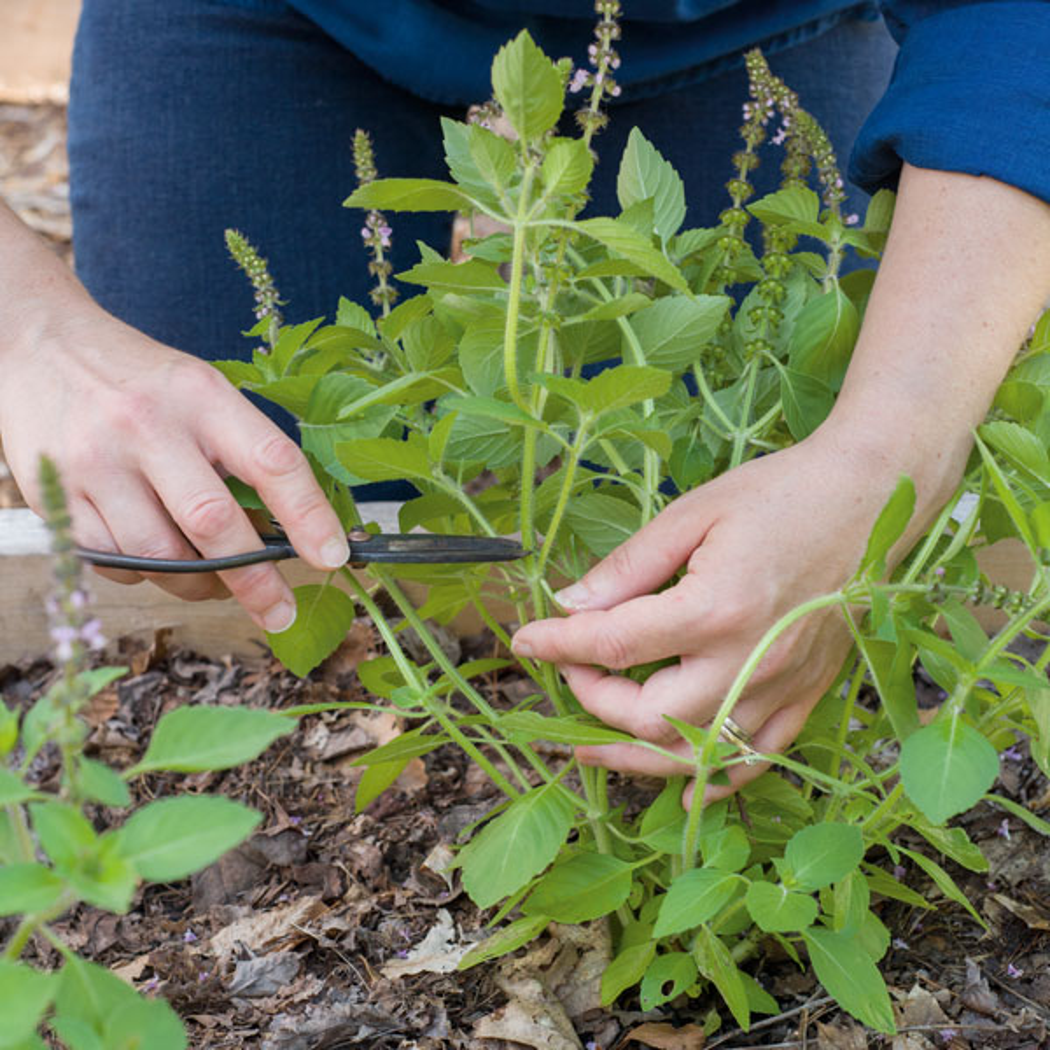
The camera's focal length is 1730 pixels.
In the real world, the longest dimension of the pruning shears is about 18.8 cm.
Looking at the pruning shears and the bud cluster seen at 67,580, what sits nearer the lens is the bud cluster.
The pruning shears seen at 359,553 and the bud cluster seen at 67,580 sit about 26.5 cm from each other.
